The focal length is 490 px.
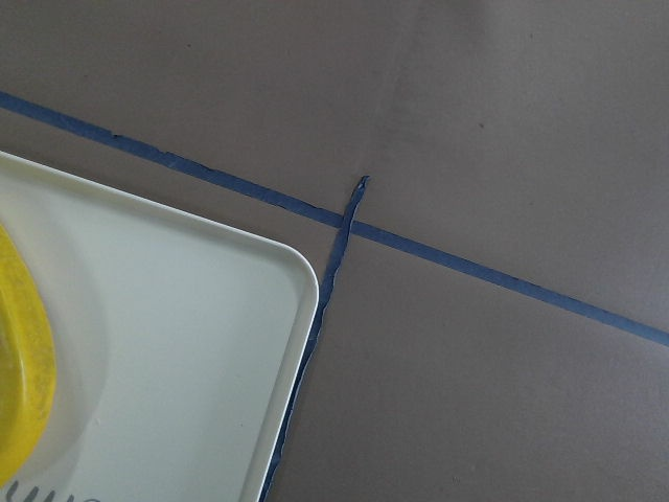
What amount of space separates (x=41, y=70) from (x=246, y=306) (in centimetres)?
20.5

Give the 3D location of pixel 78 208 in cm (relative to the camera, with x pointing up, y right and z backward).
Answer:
(2.9, -16.4, -31.2)

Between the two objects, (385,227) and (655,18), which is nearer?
(385,227)

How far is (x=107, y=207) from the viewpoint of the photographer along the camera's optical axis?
315 millimetres

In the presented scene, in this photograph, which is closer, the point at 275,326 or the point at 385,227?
the point at 275,326

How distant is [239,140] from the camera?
0.340 meters

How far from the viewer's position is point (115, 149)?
12.68 inches

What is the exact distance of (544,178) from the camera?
388 millimetres

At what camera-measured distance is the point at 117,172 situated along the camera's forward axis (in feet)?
1.052

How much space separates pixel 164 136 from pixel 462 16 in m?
0.251

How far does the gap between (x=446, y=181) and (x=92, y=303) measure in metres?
0.261

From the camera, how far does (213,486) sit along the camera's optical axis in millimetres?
309

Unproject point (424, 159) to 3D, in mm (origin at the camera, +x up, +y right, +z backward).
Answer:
(71, 68, -368)

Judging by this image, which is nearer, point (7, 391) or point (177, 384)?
point (7, 391)

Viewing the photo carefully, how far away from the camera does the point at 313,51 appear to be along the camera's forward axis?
35.9 centimetres

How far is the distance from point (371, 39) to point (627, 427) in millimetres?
361

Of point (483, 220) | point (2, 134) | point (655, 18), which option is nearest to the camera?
point (2, 134)

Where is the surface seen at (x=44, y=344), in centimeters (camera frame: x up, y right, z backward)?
(-5.3, -17.1, -28.5)

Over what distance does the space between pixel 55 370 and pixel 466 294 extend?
27.9 cm

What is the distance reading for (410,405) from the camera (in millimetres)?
345

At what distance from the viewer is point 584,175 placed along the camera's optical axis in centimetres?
39.6

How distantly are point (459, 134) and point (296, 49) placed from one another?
0.138 metres

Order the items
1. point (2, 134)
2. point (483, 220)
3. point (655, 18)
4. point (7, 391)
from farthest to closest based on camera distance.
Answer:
point (655, 18)
point (483, 220)
point (2, 134)
point (7, 391)
